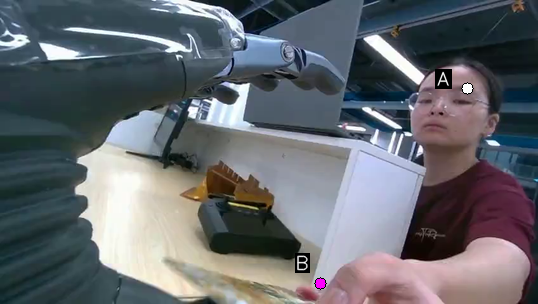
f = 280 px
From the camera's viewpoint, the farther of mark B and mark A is mark A.
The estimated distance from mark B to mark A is 52 cm.
